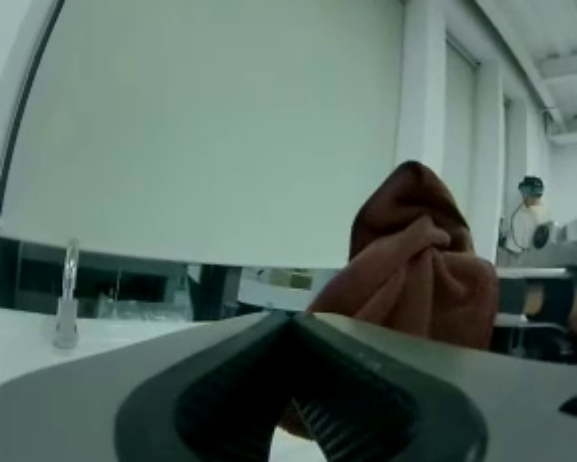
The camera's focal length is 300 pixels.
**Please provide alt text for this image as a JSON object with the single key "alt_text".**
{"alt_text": "Wide-angle view past dark gripper fingers toward a reddish-brown cloth, with a faucet on a white surface and pale blinds behind."}

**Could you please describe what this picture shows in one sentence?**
The picture shows a reddish-brown cloth bunched up near a dark gripper, with a faucet on a white surface to the left and large pale panels in the background.

**How far back from the lens is point (513, 71) in inches? Round it. Digits only.**
81

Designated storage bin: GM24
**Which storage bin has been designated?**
The designated storage bin is GM24.

**Pick the nearer of the cloth at (420, 259) and the faucet at (67, 297).**
cloth

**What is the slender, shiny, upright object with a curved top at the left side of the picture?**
It is a faucet.

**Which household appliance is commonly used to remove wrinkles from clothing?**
A clothes iron

